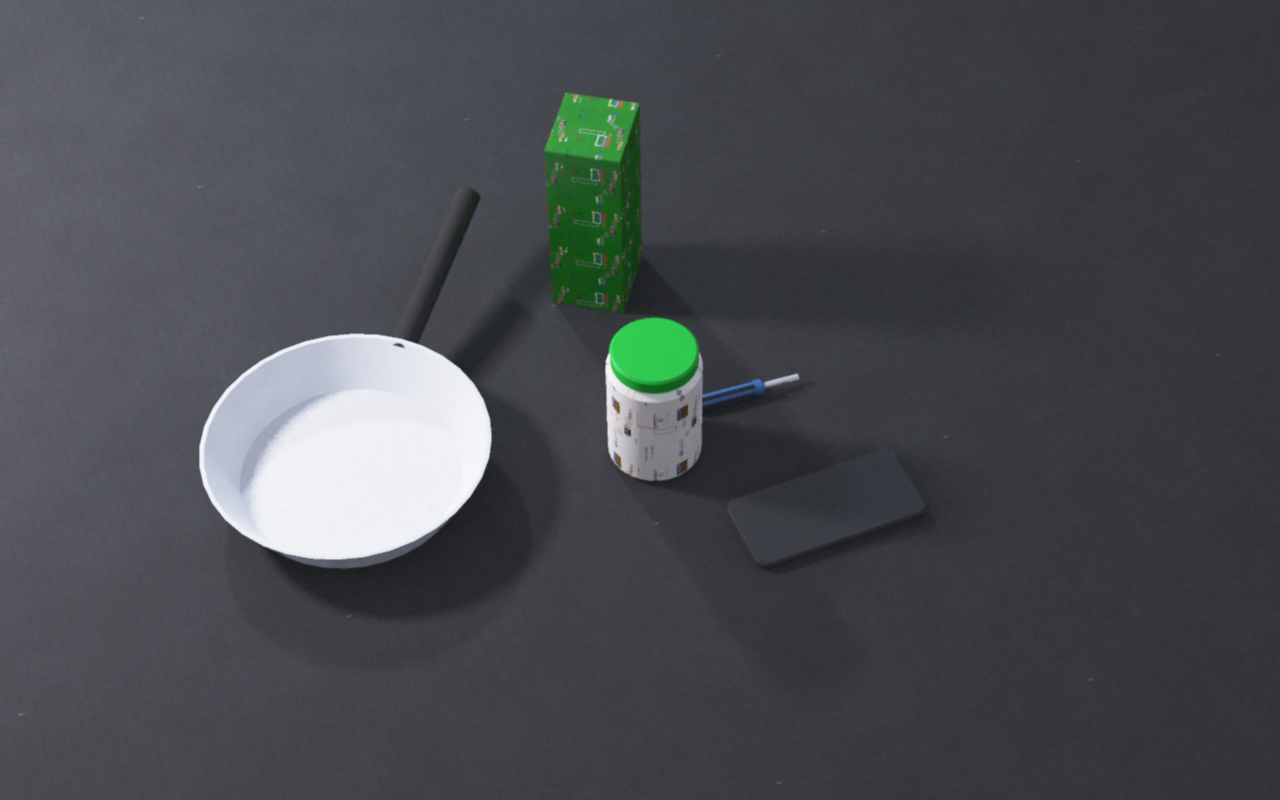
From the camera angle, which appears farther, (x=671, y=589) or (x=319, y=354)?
(x=319, y=354)

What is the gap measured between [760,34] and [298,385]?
0.632 metres

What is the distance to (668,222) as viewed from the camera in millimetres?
2079

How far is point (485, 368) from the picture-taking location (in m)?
1.964

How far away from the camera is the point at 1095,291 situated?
2.017m

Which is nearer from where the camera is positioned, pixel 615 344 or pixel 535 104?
pixel 615 344

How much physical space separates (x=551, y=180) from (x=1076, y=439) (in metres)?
0.496

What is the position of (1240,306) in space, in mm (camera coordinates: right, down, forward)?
(536, -83, 2003)

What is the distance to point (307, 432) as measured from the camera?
1913mm

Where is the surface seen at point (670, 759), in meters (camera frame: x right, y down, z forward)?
(0.023, 0.273, 1.705)

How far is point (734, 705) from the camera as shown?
1.736 meters

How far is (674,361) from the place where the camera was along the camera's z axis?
1798 mm

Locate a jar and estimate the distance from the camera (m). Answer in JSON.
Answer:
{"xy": [654, 399], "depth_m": 1.796}

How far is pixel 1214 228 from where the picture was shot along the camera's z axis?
206.7cm

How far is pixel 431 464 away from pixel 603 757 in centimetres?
32.0

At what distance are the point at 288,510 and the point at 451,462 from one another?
0.141m

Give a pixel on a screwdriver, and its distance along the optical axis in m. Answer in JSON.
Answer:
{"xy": [740, 392], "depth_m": 1.927}

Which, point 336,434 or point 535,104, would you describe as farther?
point 535,104

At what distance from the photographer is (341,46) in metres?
2.244
